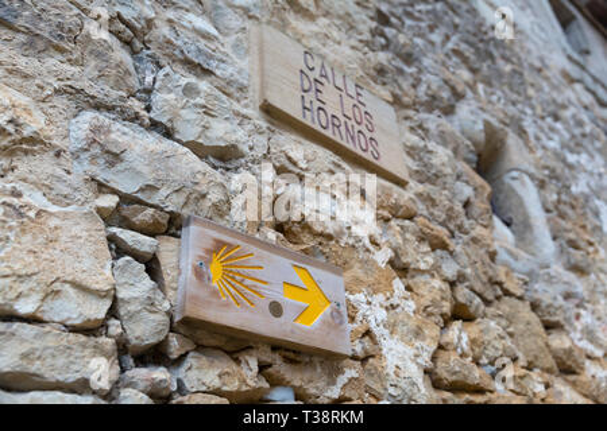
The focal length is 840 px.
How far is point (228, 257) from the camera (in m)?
1.50
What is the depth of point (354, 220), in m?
1.90
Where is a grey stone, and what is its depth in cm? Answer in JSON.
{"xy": [146, 166], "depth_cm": 151.3}
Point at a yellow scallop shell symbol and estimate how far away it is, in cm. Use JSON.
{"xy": [234, 275], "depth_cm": 149.1}
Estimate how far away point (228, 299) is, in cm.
145.1
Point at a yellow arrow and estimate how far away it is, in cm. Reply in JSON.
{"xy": [306, 296], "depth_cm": 160.7}
